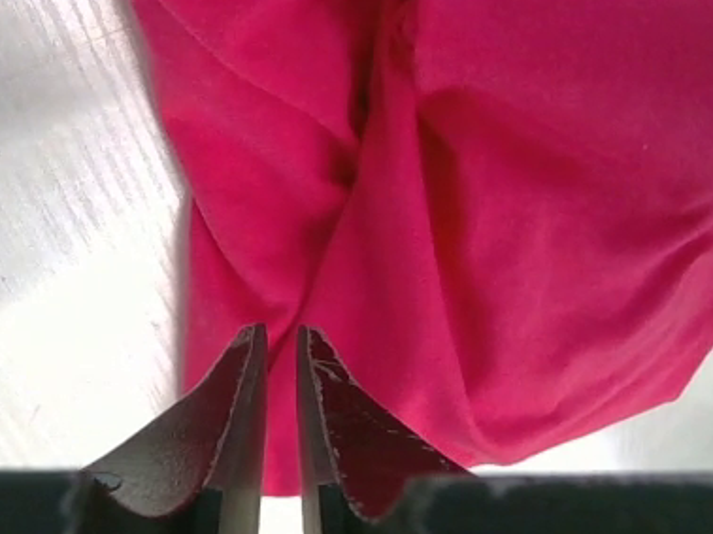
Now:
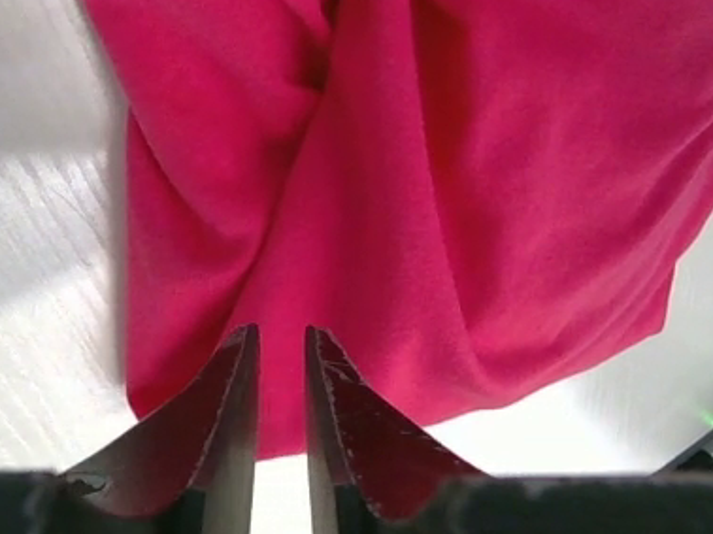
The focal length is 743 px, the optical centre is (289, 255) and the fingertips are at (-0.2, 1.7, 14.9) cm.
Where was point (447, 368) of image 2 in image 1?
[452, 425]
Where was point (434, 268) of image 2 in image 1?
[439, 340]
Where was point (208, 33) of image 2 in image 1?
[255, 142]
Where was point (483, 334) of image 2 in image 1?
[483, 401]
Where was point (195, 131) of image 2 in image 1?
[245, 216]
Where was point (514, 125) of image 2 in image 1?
[503, 230]
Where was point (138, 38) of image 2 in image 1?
[200, 144]
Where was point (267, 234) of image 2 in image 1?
[304, 302]
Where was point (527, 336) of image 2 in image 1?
[525, 405]
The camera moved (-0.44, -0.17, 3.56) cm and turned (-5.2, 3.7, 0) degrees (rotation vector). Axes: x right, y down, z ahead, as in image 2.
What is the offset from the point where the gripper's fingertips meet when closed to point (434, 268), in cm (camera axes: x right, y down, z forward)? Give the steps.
Match in image 1: (439, 340)
Lens distortion: small
Without the rotation = (439, 340) rotated by (5.2, -3.7, 0) degrees = (389, 272)
Parallax in x = 389 - 434 = -45 px
Pixels from centre = 389 - 289 = 100 px
Depth = (focal length * move right - pixels from centre * move ahead) / parallax = (743 * (-0.44) - 100 * 3.56) / (-45) = (-326.92 - 356) / (-45) = -682.92 / (-45) = 15.2 cm
Right of the camera = (x - centre x) * depth / focal length = (434 - 289) * 15.2 / 743 = 3.0 cm
Down from the camera = (y - centre y) * depth / focal length = (268 - 255) * 15.2 / 743 = 0.3 cm
Offset = (right, down, depth) - fingertips = (3.0, 0.3, 15.2) - (-0.2, 1.7, 14.9) = (3.2, -1.4, 0.3) cm
Between the fingers? maybe
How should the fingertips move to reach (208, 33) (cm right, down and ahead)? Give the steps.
Match in image 1: (255, 142)
Lens distortion: small
Without the rotation = (255, 142) rotated by (5.2, -3.7, 0) degrees = (206, 71)
Parallax in y = 71 - 33 = 38 px
Pixels from centre = 71 - 255 = -184 px
Depth = (focal length * move down - pixels from centre * move ahead) / parallax = (743 * (-0.17) - (-184) * 3.56) / 38 = (-126.31 - (-655.04)) / 38 = 528.73 / 38 = 13.9 cm
Right of the camera = (x - centre x) * depth / focal length = (208 - 289) * 13.9 / 743 = -1.5 cm
Down from the camera = (y - centre y) * depth / focal length = (33 - 255) * 13.9 / 743 = -4.2 cm
Offset = (right, down, depth) - fingertips = (-1.5, -4.2, 13.9) - (-0.2, 1.7, 14.9) = (-1.3, -5.9, -1.0) cm
Between the fingers? no
